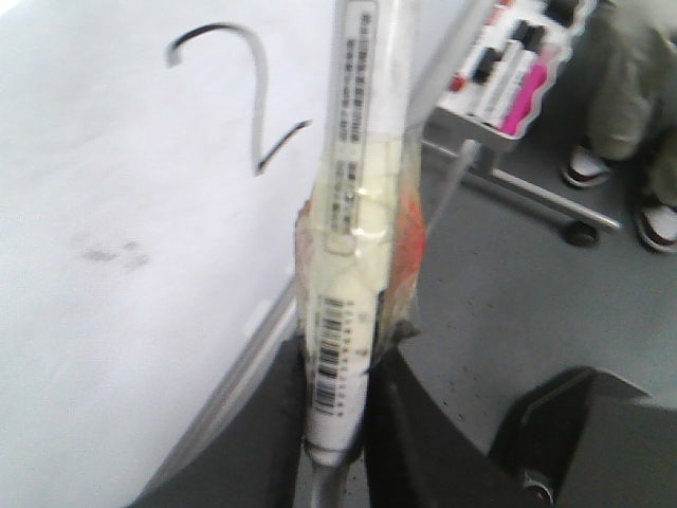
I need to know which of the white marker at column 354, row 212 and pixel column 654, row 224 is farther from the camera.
pixel column 654, row 224
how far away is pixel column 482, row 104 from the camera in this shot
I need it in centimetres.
49.3 cm
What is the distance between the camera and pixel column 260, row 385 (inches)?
3.6 in
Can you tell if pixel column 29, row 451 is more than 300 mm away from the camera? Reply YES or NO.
NO
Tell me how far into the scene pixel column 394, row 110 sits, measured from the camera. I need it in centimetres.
8.8 cm
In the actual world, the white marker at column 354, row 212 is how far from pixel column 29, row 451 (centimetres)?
18.2 cm
